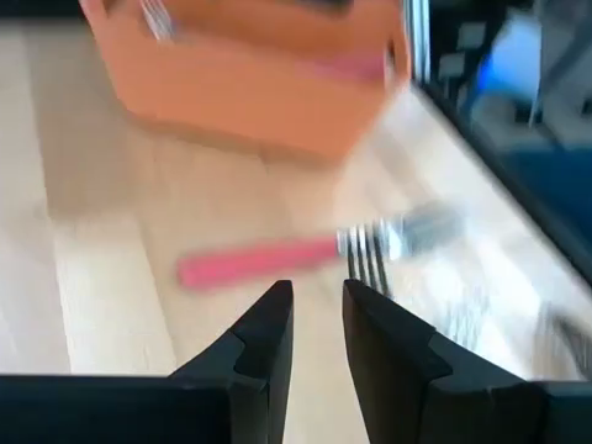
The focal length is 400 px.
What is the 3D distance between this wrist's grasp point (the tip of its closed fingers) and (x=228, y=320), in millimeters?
119

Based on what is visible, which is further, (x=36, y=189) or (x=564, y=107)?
(x=564, y=107)

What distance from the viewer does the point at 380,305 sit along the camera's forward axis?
8.7cm

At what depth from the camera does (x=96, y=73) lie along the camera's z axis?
1.000ft

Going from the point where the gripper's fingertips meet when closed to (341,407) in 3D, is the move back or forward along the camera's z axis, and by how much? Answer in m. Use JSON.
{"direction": "forward", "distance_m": 0.093}

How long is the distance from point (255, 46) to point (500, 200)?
0.808 feet

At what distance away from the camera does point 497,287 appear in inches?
10.80

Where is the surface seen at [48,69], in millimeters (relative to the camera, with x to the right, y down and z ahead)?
(-188, -116, 295)

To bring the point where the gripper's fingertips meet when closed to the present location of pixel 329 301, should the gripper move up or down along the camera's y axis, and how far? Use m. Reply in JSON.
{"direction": "down", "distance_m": 0.027}

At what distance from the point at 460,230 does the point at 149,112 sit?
24.0 centimetres

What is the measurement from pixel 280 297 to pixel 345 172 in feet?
0.742

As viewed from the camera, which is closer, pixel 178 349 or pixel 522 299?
pixel 178 349

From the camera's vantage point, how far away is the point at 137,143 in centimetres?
27.3

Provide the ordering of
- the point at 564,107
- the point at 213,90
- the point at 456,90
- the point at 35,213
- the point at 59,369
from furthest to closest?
the point at 564,107 > the point at 456,90 > the point at 213,90 > the point at 35,213 > the point at 59,369

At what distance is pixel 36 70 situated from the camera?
29.1cm

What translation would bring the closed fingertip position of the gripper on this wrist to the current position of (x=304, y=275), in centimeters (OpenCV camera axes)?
(-0.1, 1.2, 13.4)

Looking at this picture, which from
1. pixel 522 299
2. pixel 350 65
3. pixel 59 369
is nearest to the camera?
pixel 59 369

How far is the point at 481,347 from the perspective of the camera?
0.801ft

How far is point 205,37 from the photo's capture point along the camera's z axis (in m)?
0.353

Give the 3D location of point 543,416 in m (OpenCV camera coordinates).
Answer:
(0.023, 0.018, 0.037)

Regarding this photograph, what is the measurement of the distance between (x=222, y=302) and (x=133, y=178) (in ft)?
0.341

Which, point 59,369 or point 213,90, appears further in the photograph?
point 213,90

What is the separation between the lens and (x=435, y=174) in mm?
330

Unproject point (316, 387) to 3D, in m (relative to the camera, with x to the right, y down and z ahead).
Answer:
(0.010, 0.086, 0.206)

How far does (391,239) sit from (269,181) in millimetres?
93

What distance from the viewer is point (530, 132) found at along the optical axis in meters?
1.753

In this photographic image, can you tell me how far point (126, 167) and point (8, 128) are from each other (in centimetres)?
8.2
